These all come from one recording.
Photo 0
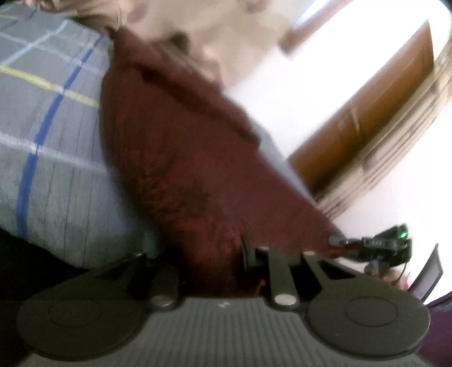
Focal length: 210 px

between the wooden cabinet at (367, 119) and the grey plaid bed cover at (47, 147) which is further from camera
the wooden cabinet
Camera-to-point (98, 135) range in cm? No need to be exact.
~17 cm
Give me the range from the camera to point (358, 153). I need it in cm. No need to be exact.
~128 cm
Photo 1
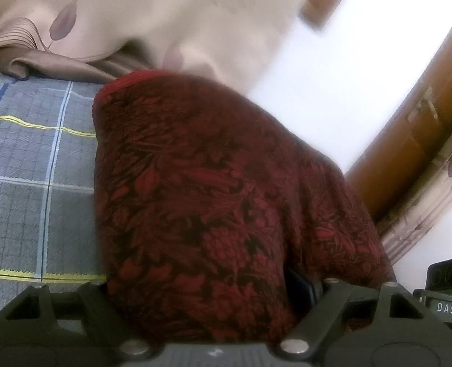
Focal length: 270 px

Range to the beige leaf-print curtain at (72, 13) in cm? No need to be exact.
~37 cm
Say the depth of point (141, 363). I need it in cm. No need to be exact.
~5 cm
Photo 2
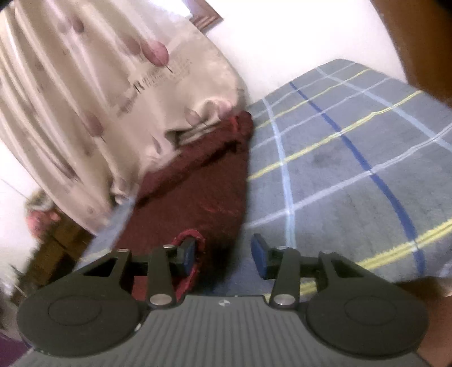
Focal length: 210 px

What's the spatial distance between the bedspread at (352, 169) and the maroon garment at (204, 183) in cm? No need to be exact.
~28 cm
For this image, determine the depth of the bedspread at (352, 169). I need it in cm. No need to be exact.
~21 cm
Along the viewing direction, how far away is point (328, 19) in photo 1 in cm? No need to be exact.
~53 cm
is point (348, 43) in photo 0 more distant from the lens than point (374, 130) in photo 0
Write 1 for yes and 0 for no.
0
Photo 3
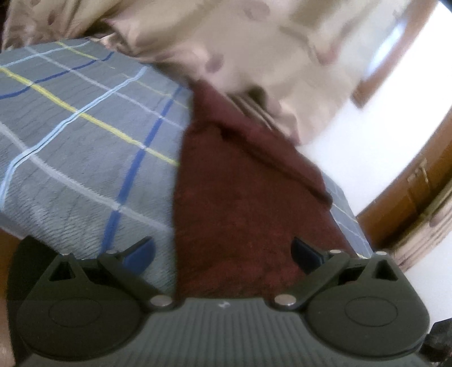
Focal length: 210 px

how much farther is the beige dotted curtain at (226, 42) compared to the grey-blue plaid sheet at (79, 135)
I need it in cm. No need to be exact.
~34 cm
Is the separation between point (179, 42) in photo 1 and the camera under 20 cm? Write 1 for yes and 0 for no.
0
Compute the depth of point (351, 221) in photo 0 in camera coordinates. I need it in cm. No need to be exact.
~158 cm
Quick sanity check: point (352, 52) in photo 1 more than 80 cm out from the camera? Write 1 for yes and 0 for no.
0
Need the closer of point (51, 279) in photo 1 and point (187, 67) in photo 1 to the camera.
point (51, 279) in photo 1
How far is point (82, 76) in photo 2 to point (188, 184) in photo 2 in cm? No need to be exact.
~73 cm
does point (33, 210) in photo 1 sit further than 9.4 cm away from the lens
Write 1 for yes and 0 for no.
1
